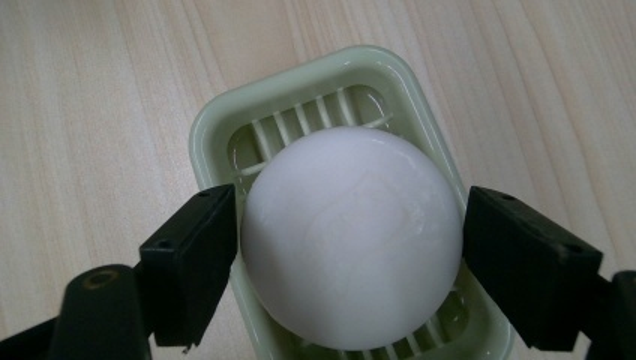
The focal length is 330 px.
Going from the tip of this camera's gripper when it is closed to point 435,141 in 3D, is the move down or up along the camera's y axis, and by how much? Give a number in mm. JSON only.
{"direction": "up", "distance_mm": 20}

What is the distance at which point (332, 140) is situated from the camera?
0.304 feet

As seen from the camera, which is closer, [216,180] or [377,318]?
[377,318]

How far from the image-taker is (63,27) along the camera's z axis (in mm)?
156

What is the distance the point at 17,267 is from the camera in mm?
144

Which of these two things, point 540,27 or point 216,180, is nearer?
point 216,180

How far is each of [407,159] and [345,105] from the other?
0.140 ft

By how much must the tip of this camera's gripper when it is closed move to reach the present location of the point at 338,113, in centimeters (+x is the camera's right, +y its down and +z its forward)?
(-0.1, -3.2, 1.3)

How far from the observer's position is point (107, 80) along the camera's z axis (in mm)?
152

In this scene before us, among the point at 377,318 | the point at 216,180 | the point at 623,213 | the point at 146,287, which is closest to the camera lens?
the point at 146,287

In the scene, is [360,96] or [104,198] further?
[104,198]

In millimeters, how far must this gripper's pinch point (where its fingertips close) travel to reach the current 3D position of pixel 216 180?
44

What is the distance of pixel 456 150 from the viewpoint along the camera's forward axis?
0.145 m

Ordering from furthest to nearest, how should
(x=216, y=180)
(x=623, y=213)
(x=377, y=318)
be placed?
(x=623, y=213) > (x=216, y=180) > (x=377, y=318)

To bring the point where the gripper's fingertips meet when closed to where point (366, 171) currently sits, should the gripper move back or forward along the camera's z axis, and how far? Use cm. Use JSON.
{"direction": "back", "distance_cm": 2.3}

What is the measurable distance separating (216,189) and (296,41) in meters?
0.094

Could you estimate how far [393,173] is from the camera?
0.089 metres

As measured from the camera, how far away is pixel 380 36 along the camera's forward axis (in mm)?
151

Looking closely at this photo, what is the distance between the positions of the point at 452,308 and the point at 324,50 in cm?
12.1

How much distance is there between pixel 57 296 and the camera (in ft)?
0.467

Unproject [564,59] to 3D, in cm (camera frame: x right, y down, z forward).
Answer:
(11.3, -5.5, 14.8)

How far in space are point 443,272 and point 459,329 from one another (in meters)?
0.043

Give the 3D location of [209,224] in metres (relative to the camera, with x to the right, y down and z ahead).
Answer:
(-0.025, 0.010, 0.074)

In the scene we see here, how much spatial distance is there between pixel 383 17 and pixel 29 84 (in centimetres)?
17.0

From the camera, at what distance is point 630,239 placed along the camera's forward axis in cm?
14.0

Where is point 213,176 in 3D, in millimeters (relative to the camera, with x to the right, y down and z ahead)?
(-36, -1, 112)

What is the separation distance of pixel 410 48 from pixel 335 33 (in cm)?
3.5
